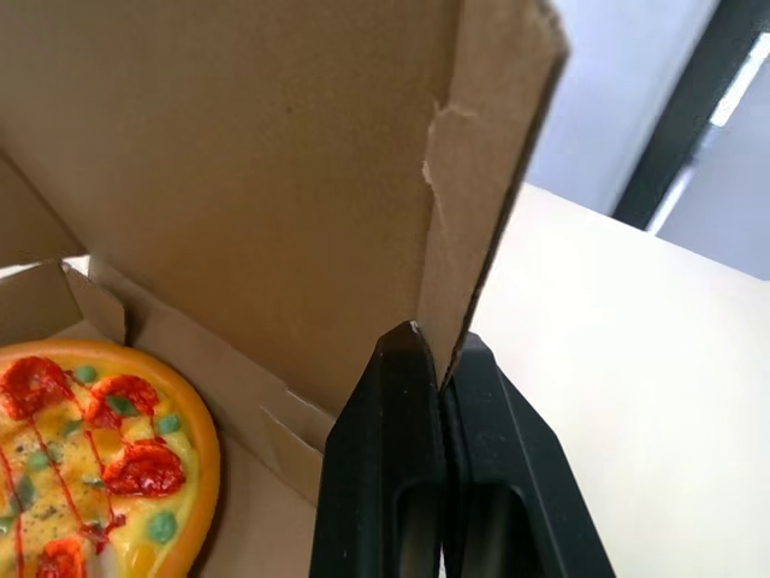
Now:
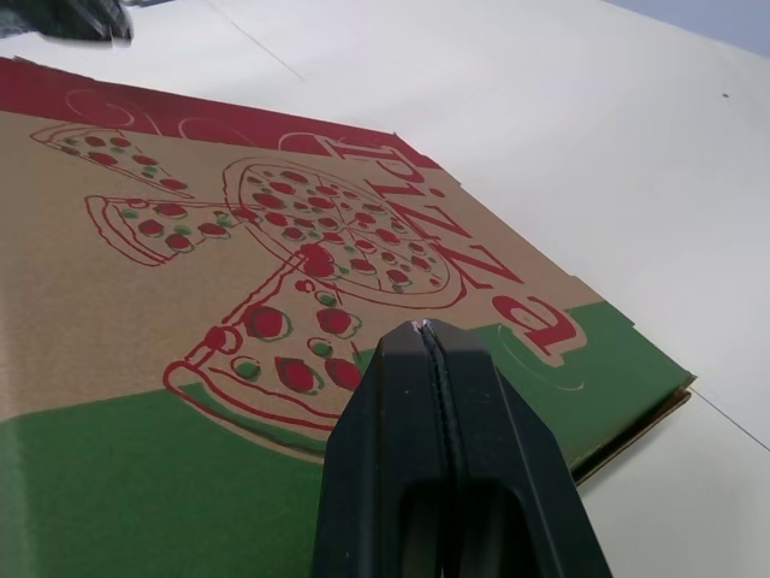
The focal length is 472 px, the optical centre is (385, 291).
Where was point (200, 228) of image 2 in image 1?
out of view
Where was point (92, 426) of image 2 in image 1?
out of view
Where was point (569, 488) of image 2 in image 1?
on the gripper
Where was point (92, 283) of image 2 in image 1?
out of view
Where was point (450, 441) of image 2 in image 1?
on the gripper
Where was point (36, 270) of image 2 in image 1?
out of view
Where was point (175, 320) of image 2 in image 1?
out of view
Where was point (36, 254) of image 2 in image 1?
out of view
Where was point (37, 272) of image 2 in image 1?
out of view
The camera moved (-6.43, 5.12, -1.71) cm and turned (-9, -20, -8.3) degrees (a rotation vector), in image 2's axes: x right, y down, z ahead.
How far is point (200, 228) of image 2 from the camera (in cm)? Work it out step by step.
Same point in image 1: out of view, so can't triangulate
Estimated depth ≈ 14.0 cm
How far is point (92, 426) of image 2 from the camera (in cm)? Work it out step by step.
Same point in image 1: out of view, so can't triangulate
Estimated depth ≈ 7.9 cm
